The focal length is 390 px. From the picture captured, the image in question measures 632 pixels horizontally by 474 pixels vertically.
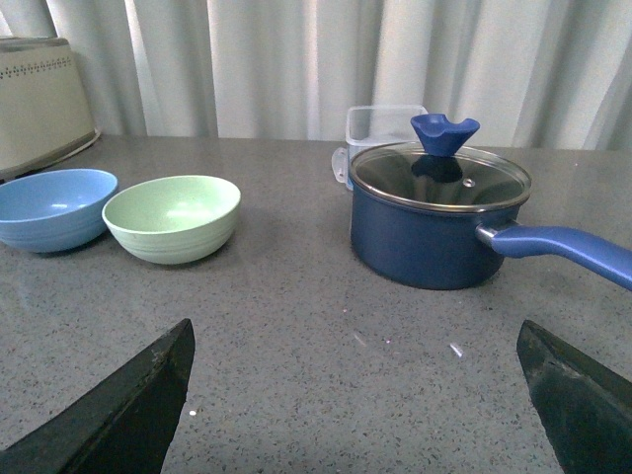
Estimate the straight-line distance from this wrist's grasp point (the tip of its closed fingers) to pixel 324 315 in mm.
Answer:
237

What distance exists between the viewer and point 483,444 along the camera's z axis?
234 millimetres

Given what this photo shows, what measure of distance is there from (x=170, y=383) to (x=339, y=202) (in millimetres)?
452

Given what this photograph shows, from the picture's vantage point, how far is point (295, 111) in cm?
75.3

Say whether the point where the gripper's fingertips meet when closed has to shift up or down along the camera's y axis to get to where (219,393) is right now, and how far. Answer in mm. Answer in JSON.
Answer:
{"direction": "down", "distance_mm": 81}

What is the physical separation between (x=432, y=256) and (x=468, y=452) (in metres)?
0.158

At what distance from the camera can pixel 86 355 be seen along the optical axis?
29.5cm

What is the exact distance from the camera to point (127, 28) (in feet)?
2.309

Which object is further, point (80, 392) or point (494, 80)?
point (494, 80)

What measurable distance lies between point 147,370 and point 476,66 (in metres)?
0.750

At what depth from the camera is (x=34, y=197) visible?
1.511 feet

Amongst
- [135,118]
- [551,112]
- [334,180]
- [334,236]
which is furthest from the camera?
[135,118]

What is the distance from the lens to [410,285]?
36.7 cm

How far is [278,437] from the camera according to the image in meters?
0.239

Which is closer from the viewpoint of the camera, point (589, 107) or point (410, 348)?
point (410, 348)

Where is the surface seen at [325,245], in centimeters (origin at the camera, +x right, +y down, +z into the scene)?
(1.0, 0.4, 43.0)

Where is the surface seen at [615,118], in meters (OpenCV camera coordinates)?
(0.547, -0.225, 0.712)

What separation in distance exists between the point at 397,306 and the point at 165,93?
63.1 centimetres

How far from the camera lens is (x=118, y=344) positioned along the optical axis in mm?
306

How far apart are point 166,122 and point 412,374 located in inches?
27.47

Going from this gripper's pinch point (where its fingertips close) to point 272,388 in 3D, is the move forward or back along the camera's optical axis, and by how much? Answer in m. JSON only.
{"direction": "forward", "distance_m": 0.169}

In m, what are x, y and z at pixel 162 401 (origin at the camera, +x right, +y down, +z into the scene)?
(-0.032, 0.034, 0.082)

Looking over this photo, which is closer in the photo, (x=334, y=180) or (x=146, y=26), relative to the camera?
(x=334, y=180)

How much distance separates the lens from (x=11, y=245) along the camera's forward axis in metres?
0.391

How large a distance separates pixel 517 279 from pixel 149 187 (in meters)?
0.399

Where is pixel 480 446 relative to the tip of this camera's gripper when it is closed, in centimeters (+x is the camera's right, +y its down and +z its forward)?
(9.0, 10.1, 13.3)

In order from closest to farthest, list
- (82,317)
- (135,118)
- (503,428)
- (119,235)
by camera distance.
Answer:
1. (503,428)
2. (82,317)
3. (119,235)
4. (135,118)
